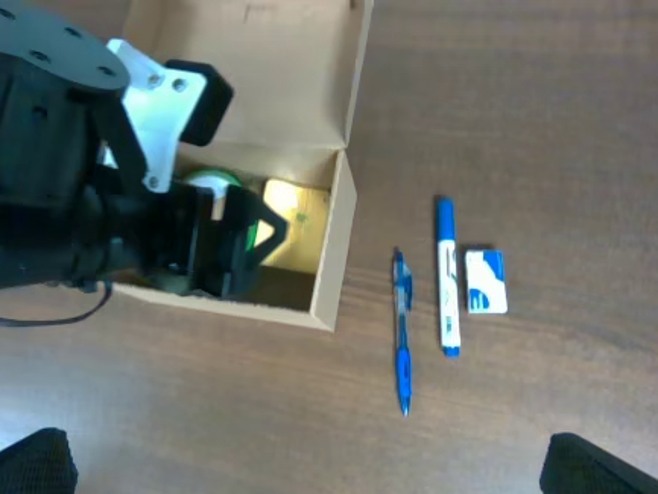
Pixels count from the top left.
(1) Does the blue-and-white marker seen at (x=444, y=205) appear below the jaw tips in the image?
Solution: No
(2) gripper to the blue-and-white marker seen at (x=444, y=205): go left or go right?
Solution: Right
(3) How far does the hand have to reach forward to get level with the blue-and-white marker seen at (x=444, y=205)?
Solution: About 36.1 centimetres
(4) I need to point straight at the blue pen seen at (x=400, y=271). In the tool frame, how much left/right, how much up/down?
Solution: 8.0 centimetres right, then 11.4 centimetres down
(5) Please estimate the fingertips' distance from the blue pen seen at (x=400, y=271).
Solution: About 36.5 centimetres
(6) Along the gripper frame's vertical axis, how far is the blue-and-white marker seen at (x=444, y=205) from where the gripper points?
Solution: 6.0 centimetres down
